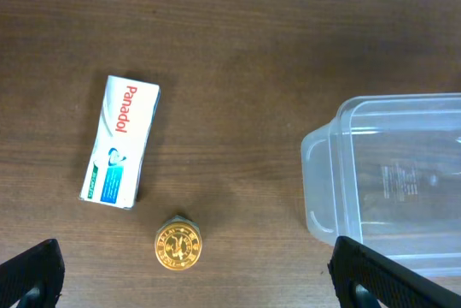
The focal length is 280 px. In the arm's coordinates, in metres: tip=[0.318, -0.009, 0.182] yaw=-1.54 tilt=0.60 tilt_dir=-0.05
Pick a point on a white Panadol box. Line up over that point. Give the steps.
White Panadol box: pixel (131, 95)
Going straight down, the gripper lands at: (188, 214)
Gap right in the image ~ -0.058 m
Gap up in the image ~ 0.114 m
Image right, in the arm's axes = (cos(yaw), sin(yaw)) = (cos(-1.54), sin(-1.54)) = (0.031, -1.000)
Image up, in the arm's axes = (-sin(yaw), cos(yaw)) = (1.000, 0.031)
Move = gap right * image right + gap up * image up = -0.058 * (0.031, -1.000) + 0.114 * (1.000, 0.031) = (0.112, 0.062) m
Goal = tip + move = (0.318, -0.009) + (0.112, 0.062) = (0.430, 0.053) m
Length of the move = sqrt(0.112**2 + 0.062**2) = 0.128 m
Lined up before moving (within 0.02 m)? 0.128 >= 0.02, so no
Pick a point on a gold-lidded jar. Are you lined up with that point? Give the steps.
Gold-lidded jar: pixel (178, 242)
Going straight down, the gripper lands at: (188, 214)
Gap right in the image ~ -0.009 m
Gap up in the image ~ -0.020 m
Image right, in the arm's axes = (cos(yaw), sin(yaw)) = (cos(-1.54), sin(-1.54)) = (0.031, -1.000)
Image up, in the arm's axes = (-sin(yaw), cos(yaw)) = (1.000, 0.031)
Move = gap right * image right + gap up * image up = -0.009 * (0.031, -1.000) + (-0.020) * (1.000, 0.031) = (-0.020, 0.008) m
Goal = tip + move = (0.318, -0.009) + (-0.020, 0.008) = (0.298, -0.001) m
Length of the move = sqrt((-0.020)**2 + 0.008**2) = 0.022 m
Lined up (within 0.02 m)? 0.022 >= 0.02, so no
